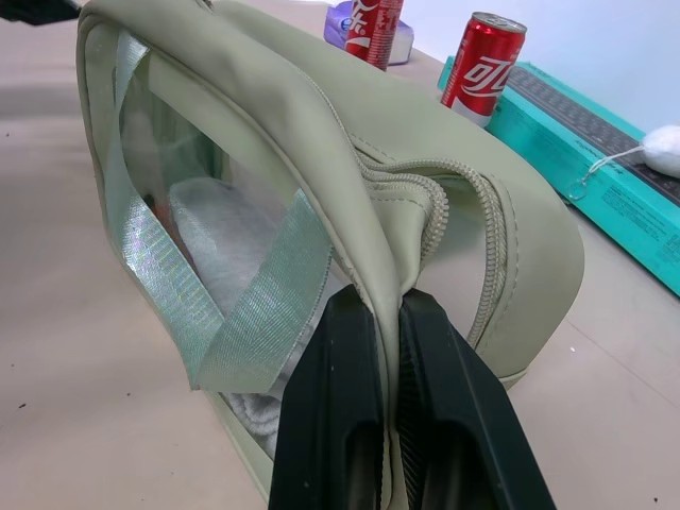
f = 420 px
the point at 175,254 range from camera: 19 cm.
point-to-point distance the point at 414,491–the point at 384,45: 53 cm.
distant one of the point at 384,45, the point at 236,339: The point at 384,45.
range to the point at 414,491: 7 cm.
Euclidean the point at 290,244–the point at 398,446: 6 cm.
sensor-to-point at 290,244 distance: 11 cm.
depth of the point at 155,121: 19 cm.
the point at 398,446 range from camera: 8 cm.
